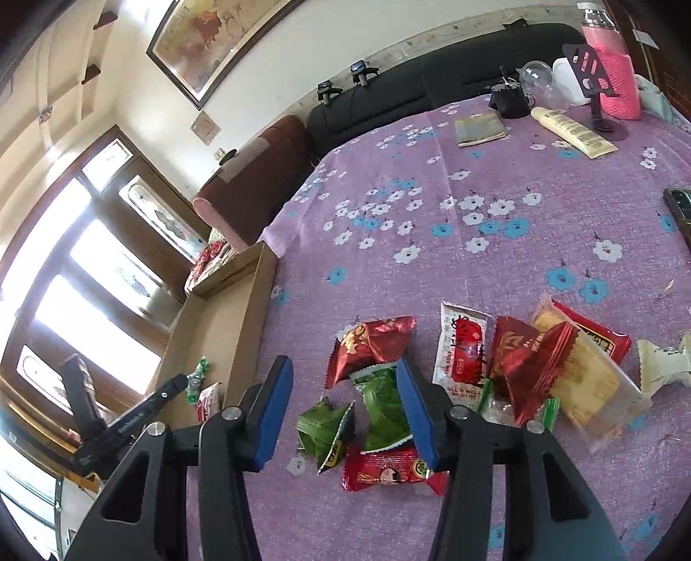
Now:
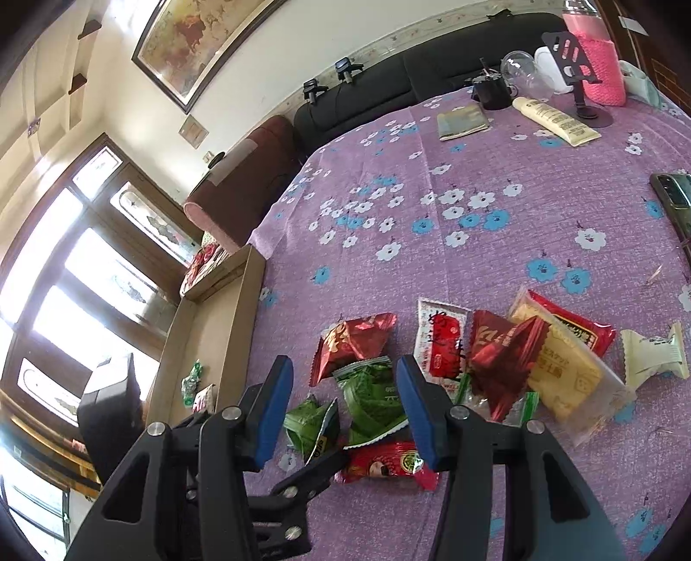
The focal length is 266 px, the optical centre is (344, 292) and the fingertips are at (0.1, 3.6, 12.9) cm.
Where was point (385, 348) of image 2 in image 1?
[405, 352]
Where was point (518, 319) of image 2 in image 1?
[541, 326]
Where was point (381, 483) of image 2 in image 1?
[394, 490]
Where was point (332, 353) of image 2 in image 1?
[350, 355]
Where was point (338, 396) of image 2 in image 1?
[355, 400]
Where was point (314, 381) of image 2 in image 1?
[330, 383]
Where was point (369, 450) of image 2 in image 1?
[382, 455]
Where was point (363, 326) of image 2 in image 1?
[383, 328]
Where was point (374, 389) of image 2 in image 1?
[394, 393]
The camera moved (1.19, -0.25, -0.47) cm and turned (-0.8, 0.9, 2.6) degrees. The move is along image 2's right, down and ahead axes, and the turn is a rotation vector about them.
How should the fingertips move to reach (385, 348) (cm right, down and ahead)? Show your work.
Same point in image 1: (405, 352)
Lens distortion: too large to triangulate
Estimated depth ≈ 19.7 cm
Right of the camera ≈ 3.1 cm
Down from the camera ≈ 4.3 cm
From the fingertips = (right, down, depth) − fingertips = (3.1, 4.3, 19.7) − (0.1, 3.6, 12.9) = (3.0, 0.7, 6.8) cm
Would the fingertips close on that exact spot? no
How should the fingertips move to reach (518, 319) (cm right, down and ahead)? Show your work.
Same point in image 1: (541, 326)
Lens distortion: too large to triangulate
Estimated depth ≈ 12.5 cm
Right of the camera ≈ 9.7 cm
Down from the camera ≈ 1.5 cm
From the fingertips = (right, down, depth) − fingertips = (9.7, 1.5, 12.5) − (0.1, 3.6, 12.9) = (9.6, -2.1, -0.4) cm
Would the fingertips close on that exact spot? no
